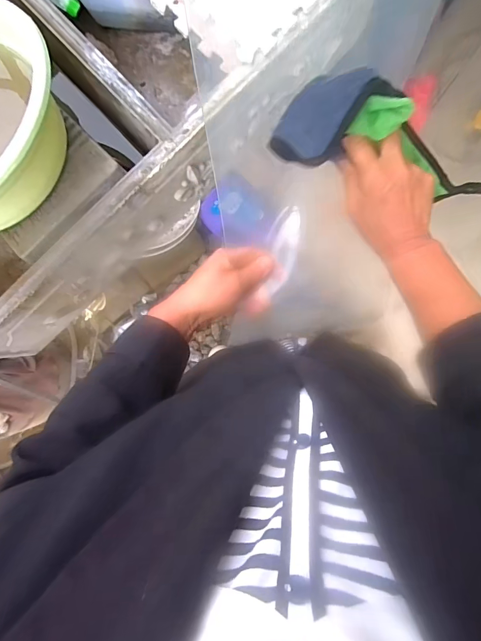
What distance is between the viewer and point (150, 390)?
14.62 inches

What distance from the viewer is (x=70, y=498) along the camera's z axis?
0.223 m

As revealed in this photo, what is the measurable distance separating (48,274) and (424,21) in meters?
1.395

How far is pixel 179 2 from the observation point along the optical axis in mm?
663

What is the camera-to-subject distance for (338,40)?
0.731m

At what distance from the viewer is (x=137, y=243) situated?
77.6 centimetres

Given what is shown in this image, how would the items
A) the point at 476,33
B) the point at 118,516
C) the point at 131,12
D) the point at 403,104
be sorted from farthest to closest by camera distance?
the point at 476,33
the point at 131,12
the point at 403,104
the point at 118,516

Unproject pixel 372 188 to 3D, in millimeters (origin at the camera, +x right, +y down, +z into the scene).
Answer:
(128, -127, 371)

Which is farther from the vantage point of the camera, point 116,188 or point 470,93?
point 470,93

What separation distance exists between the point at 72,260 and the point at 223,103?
1.177 ft

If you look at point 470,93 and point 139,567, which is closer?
point 139,567

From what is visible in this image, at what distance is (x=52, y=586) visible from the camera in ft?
0.572

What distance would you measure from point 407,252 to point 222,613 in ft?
1.099

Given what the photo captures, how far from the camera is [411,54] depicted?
1.311 m

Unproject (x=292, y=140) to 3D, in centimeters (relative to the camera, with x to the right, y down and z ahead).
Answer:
(4.7, -16.0, 34.9)

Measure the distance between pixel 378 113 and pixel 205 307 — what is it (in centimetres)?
24.0

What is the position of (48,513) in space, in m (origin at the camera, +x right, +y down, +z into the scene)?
(-0.108, 0.110, 0.220)

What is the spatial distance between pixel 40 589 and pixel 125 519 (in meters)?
0.044

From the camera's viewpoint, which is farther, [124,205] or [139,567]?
[124,205]

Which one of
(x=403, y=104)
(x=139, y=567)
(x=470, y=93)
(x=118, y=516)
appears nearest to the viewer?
(x=139, y=567)

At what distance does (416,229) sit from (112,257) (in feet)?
1.813

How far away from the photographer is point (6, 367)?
3.951 ft

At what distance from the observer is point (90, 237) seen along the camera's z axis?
2.180 feet
